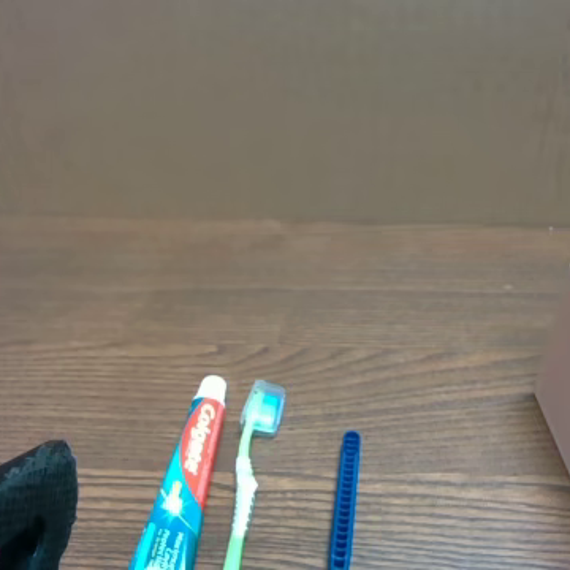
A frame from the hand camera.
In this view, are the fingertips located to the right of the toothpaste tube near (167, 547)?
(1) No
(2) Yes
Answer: 2
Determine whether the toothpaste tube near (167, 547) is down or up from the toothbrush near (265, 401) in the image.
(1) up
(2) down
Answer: 2
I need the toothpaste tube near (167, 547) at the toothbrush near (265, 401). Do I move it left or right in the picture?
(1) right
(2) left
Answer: 1
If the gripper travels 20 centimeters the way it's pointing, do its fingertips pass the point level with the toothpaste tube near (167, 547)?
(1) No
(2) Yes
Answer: 2
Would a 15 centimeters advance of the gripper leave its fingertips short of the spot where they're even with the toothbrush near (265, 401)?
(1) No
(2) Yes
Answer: 2
